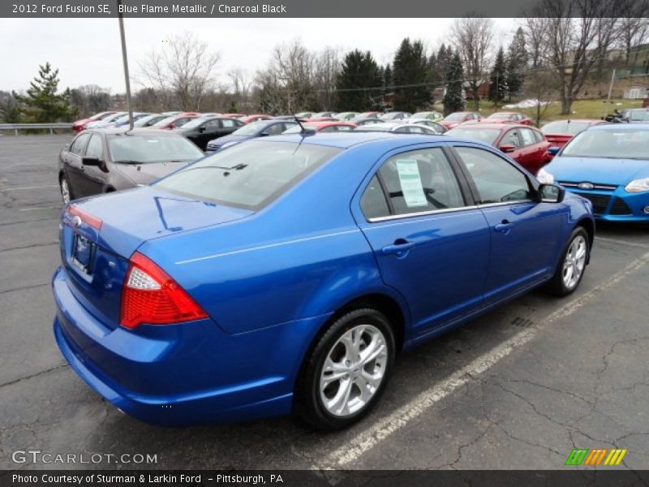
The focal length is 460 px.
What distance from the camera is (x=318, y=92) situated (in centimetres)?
6144

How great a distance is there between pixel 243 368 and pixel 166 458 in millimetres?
751

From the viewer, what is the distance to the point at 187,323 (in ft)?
6.33

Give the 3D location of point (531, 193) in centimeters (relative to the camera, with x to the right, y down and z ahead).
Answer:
(175, -42, 387)

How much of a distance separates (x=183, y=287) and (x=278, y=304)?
436 millimetres

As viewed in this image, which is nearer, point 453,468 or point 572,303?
point 453,468

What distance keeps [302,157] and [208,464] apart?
181 centimetres

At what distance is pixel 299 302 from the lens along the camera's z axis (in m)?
2.18

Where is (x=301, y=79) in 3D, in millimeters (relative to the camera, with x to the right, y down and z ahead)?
(-2662, -18912, 52844)

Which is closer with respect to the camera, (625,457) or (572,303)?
(625,457)

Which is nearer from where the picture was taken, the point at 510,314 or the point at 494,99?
the point at 510,314

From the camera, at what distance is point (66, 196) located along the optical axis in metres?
8.66

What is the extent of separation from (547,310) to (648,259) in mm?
2579

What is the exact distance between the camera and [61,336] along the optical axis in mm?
2648

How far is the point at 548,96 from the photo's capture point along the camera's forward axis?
3616cm

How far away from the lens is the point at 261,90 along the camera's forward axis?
5197 cm

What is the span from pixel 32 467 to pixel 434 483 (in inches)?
78.5

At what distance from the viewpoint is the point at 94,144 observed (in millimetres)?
7301

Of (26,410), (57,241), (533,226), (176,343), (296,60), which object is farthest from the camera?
(296,60)

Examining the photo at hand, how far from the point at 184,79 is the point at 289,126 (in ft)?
106

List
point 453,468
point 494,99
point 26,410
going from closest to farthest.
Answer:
point 453,468 < point 26,410 < point 494,99

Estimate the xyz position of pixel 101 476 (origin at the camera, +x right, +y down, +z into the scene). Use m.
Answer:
(-1.10, 1.15, 2.25)

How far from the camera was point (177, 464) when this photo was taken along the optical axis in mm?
2338
